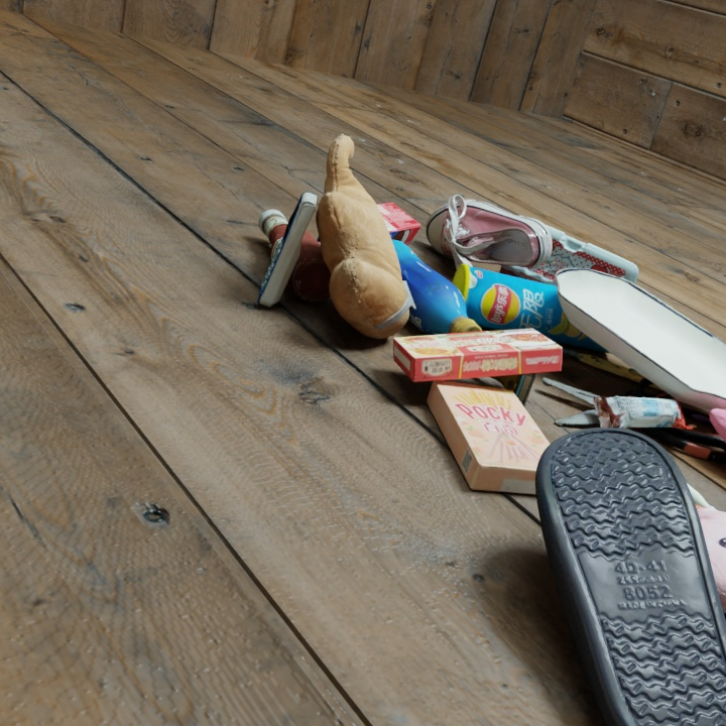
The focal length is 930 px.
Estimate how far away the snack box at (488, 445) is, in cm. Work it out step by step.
Edge pixels: (468, 383), (523, 494)
Actual size: about 11.1 cm
Size in pixels = sqrt((523 - 468)^2 + (494 - 383)^2) = 124 px
Depth = focal length * actual size / size in pixels = 930 * 11.1 / 124 = 83.2 cm
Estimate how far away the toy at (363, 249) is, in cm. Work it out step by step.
Edge pixels: (331, 144), (394, 334)
Actual size: about 21.5 cm
Size in pixels = sqrt((394 - 331)^2 + (334 - 144)^2) = 200 px
Depth = focal length * actual size / size in pixels = 930 * 21.5 / 200 = 100.0 cm
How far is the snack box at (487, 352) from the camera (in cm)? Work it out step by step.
Edge pixels: (394, 359), (562, 350)
Actual size: about 16.5 cm
Size in pixels = sqrt((562 - 394)^2 + (359 - 350)^2) = 168 px
Depth = focal length * actual size / size in pixels = 930 * 16.5 / 168 = 91.3 cm
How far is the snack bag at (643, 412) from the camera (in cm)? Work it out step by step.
Edge pixels: (596, 411), (683, 414)
Actual size: about 8.8 cm
Size in pixels = sqrt((683 - 596)^2 + (414 - 411)^2) = 87 px
Depth = focal length * actual size / size in pixels = 930 * 8.8 / 87 = 94.1 cm
